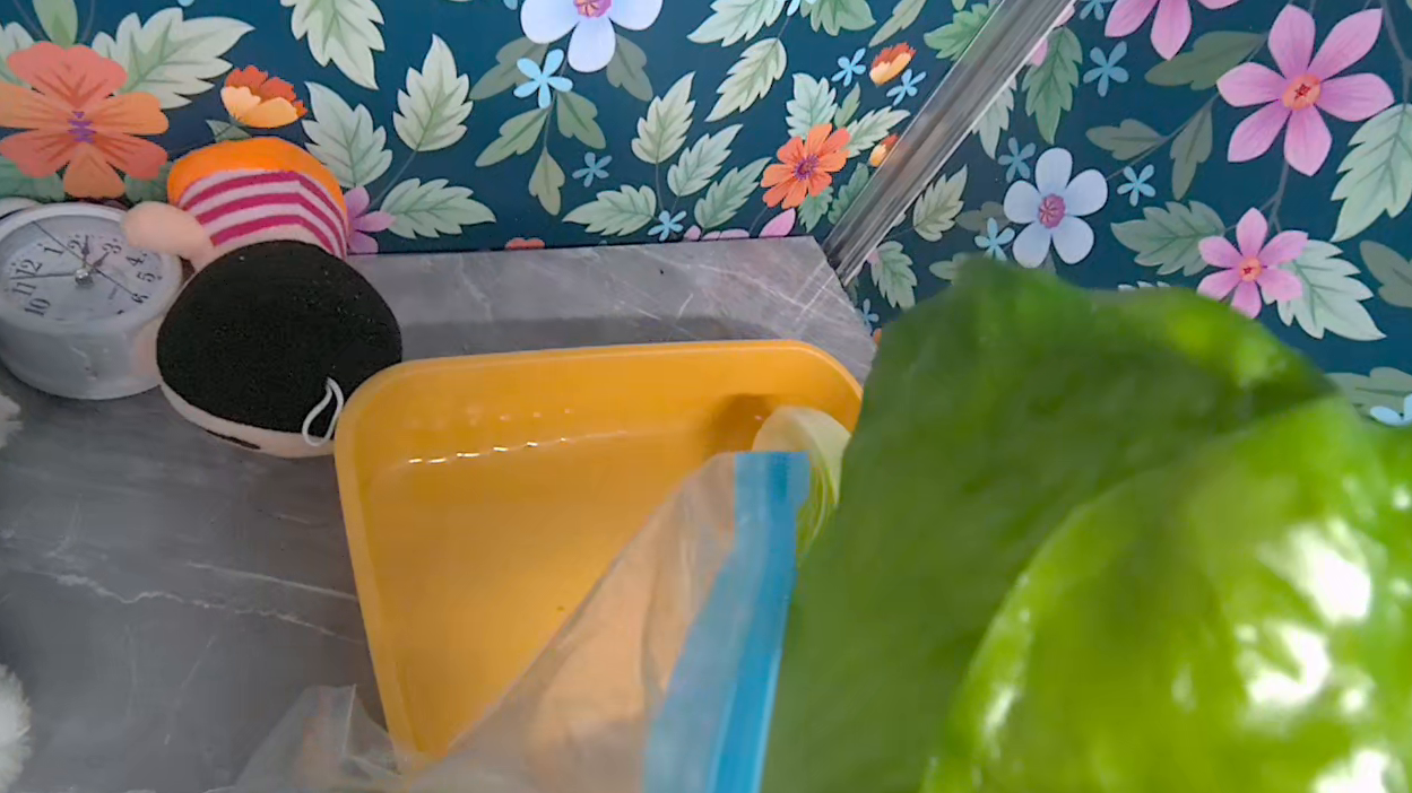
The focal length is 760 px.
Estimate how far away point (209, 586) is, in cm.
37.0
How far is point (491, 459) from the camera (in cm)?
46.4
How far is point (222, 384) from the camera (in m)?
0.347
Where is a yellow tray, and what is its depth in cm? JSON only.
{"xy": [505, 461], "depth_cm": 46.9}
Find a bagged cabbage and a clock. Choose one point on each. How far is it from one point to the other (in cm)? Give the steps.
Bagged cabbage: pixel (1372, 625), depth ≈ 5.7 cm
Clock: pixel (53, 296), depth ≈ 35.3 cm
Offset in the image plane ≈ 37.7 cm
Depth offset = 35.3 - 5.7 = 29.6 cm
Straight-line distance = sqrt(offset in the image plane^2 + depth offset^2) = sqrt(37.7^2 + 29.6^2) = 47.9 cm
